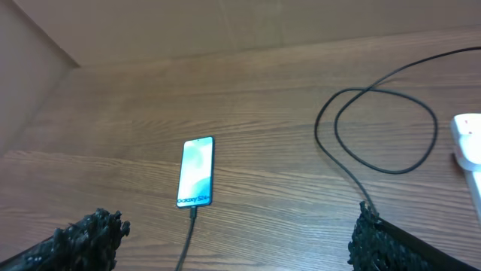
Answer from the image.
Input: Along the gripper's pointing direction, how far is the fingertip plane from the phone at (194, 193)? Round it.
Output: 33 centimetres
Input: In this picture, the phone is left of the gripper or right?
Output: left
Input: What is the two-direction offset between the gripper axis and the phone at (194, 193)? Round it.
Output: left 9 centimetres; down 25 centimetres
